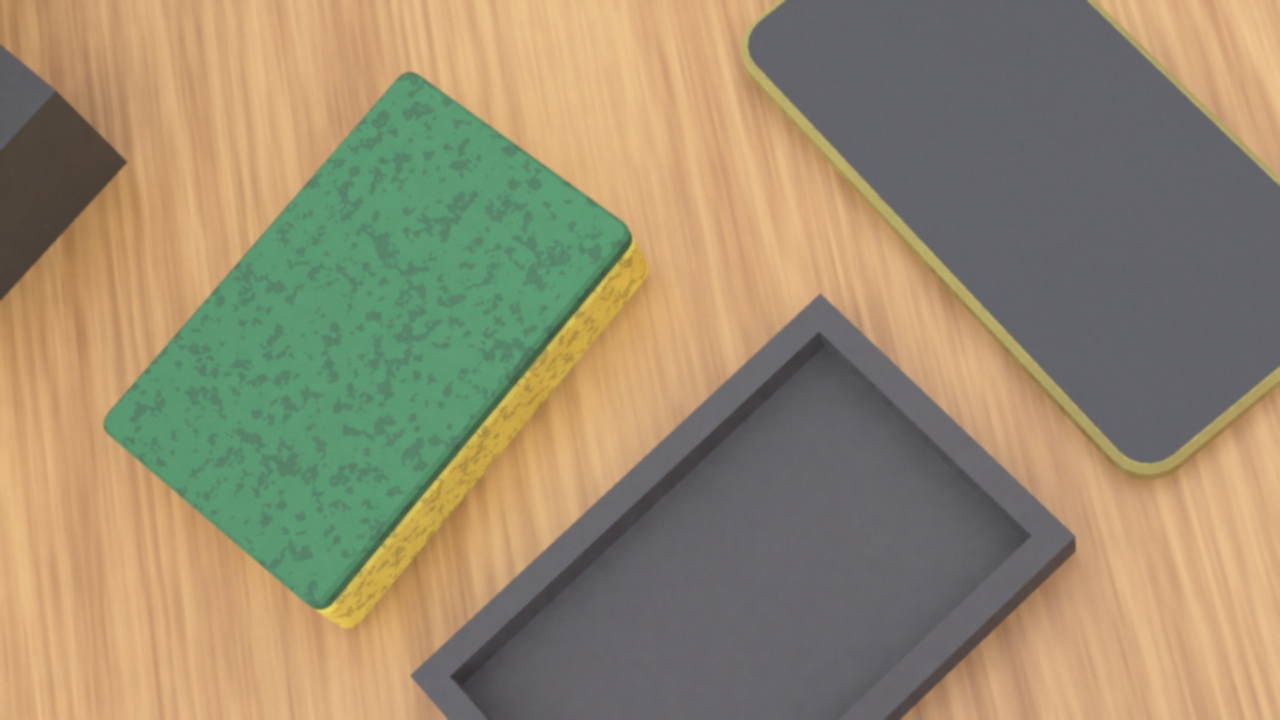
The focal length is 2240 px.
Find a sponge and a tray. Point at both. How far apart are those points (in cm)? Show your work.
Sponge: pixel (378, 347), depth ≈ 51.6 cm
Tray: pixel (767, 559), depth ≈ 50.6 cm
Offset in the image plane ≈ 10.1 cm
Depth offset = 51.6 - 50.6 = 1.0 cm
Straight-line distance = √(offset in the image plane² + depth offset²) = √(10.1² + 1.0²) = 10.1 cm
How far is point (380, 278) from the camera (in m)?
0.521
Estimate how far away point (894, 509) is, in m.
0.505
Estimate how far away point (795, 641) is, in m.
0.499
